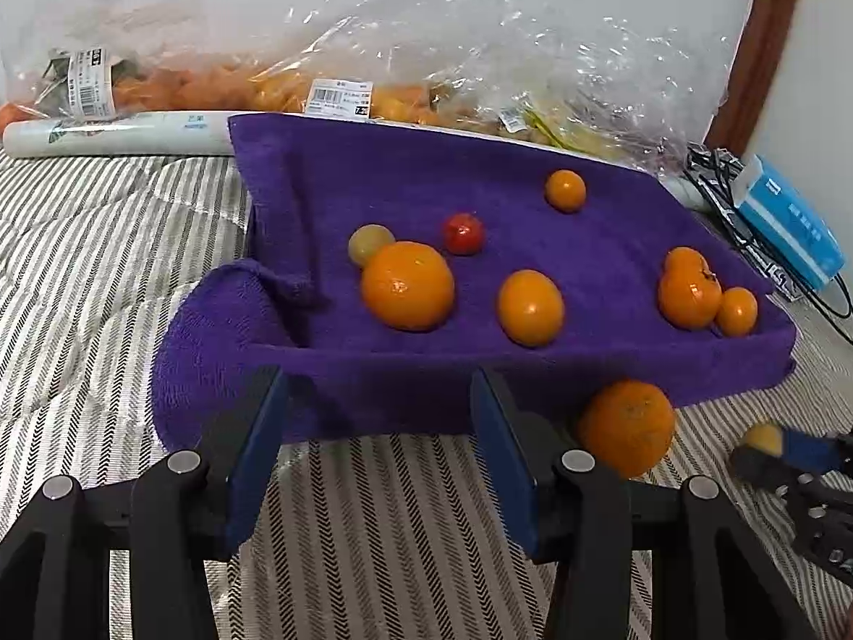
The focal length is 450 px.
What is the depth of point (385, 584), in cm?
11.5
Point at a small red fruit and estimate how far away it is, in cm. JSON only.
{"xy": [461, 228], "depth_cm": 24.5}
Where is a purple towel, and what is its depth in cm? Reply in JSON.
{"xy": [285, 307], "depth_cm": 17.6}
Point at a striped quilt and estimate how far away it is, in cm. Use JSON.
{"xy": [401, 562], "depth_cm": 12.2}
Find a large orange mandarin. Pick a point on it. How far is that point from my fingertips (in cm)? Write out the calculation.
Where the fingertips would meet: pixel (380, 378), depth ≈ 13.1 cm
Large orange mandarin: pixel (406, 284), depth ≈ 18.5 cm
Forward = object depth - fingertip depth = 18.5 - 13.1 = 5.4 cm
Right of the fingertips ≈ 1.1 cm
Down from the fingertips ≈ -2.6 cm
Distance = sqrt(forward^2 + right^2 + down^2) = sqrt(5.4^2 + 1.1^2 + (-2.6)^2) = 6.1 cm
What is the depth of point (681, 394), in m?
0.184
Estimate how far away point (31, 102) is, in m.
0.247
